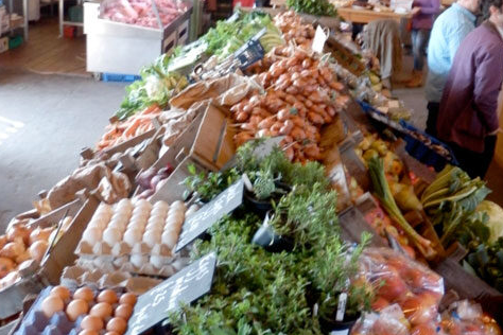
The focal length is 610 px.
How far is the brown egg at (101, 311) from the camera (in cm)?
171.5
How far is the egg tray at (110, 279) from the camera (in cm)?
198.8
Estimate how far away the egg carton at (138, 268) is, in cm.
207.2
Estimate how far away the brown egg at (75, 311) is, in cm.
171.5
